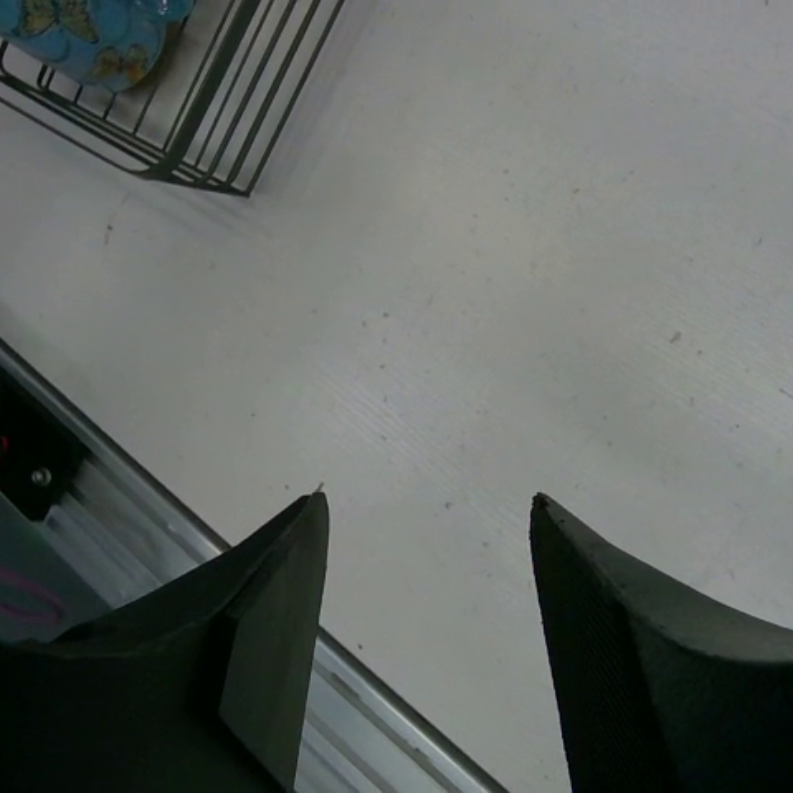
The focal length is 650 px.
1. Could you tell me how far to the left or right the light blue cup near (104, 42) is from the fingers in cm? Use a full sentence.
The side offset from the fingertips to the light blue cup near (104, 42) works out to 20.5 centimetres to the left.
2. Determine the axial distance between the fingertips and the light blue cup near (104, 42). Give it in cm. Use a full sentence.
The light blue cup near (104, 42) lies ahead of the gripper tips, along the gripper axis, by 35.3 centimetres.
